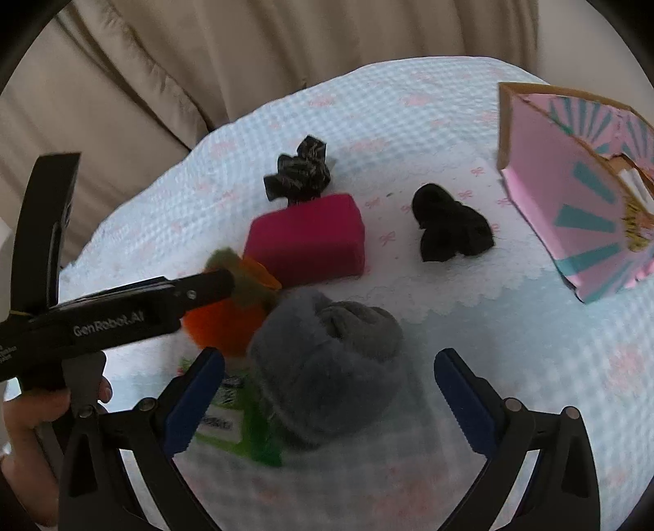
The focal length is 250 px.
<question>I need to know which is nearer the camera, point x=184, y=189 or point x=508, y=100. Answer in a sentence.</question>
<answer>Point x=508, y=100 is in front.</answer>
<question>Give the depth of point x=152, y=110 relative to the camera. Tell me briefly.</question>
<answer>399 mm.</answer>
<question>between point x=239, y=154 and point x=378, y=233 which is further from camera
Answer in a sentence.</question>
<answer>Point x=239, y=154 lies farther out.</answer>
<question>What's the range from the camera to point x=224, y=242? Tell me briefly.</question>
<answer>About 269 mm.</answer>
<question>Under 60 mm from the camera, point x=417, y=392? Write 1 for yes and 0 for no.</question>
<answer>0</answer>
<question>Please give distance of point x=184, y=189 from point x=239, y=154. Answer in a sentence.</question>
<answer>I'd say 127 mm.</answer>
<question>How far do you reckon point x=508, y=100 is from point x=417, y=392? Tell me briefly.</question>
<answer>237 mm</answer>
